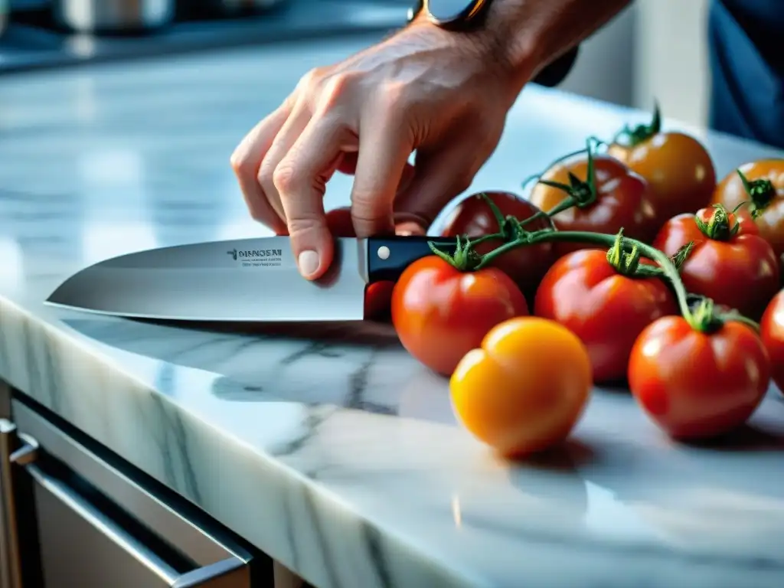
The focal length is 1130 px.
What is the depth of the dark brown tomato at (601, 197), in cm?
93.2
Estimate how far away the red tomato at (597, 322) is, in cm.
77.1
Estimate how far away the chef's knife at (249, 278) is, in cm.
89.7
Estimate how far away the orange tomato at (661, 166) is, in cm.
102.8
